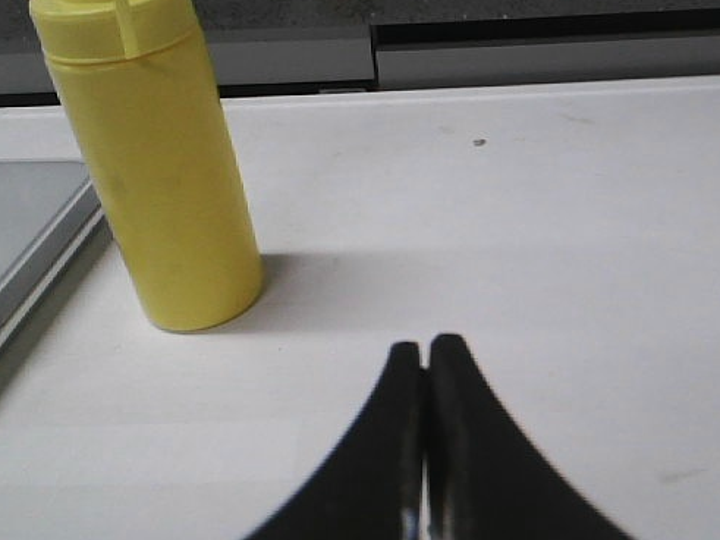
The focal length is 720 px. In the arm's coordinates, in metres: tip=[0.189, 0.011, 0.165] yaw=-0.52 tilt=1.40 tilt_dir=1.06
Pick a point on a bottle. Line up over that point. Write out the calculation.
Bottle: at (123, 43)
Spot straight below the gripper: below the picture
Error right in the picture ~ -0.118 m
Error up in the picture ~ 0.182 m
Picture right, in the arm's axes = (cos(yaw), sin(yaw)) = (cos(-0.52), sin(-0.52)) = (0.868, -0.497)
Picture up, in the arm's axes = (-sin(yaw), cos(yaw)) = (0.497, 0.868)
Move = error right * picture right + error up * picture up = -0.118 * (0.868, -0.497) + 0.182 * (0.497, 0.868) = (-0.012, 0.217) m
Goal = tip + move = (0.189, 0.011) + (-0.012, 0.217) = (0.177, 0.228) m
Distance to move = sqrt((-0.012)**2 + 0.217**2) = 0.217 m
Already lined up (within 0.02 m)? 0.217 >= 0.02, so no
